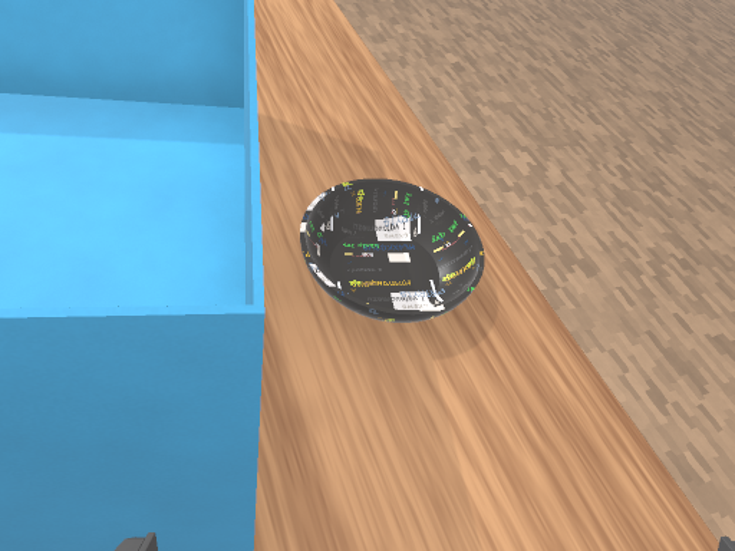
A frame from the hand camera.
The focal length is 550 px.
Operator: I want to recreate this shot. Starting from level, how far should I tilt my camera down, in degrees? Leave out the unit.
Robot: 48
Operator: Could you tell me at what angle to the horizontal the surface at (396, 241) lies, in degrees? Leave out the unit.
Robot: 1
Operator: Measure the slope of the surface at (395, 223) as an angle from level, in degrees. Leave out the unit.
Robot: 41
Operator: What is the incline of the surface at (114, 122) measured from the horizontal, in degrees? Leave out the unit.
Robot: 0
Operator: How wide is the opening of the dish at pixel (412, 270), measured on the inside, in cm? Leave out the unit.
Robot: 10
